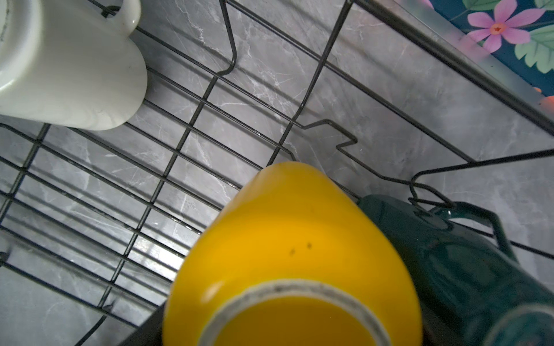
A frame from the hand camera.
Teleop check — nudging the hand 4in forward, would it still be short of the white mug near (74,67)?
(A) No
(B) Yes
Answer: (A) No
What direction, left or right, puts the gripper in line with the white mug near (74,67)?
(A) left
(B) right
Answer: (A) left
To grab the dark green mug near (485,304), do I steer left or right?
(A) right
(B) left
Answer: (A) right
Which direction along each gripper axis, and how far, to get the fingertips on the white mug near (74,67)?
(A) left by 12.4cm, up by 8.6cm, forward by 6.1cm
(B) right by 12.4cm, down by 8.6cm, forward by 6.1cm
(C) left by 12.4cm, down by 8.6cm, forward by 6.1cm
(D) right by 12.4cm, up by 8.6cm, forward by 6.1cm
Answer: (A) left by 12.4cm, up by 8.6cm, forward by 6.1cm
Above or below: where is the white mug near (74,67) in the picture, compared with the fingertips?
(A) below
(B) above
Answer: (B) above
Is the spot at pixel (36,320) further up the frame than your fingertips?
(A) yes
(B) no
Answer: (B) no
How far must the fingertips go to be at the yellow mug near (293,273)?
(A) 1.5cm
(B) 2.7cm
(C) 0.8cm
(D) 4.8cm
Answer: (D) 4.8cm
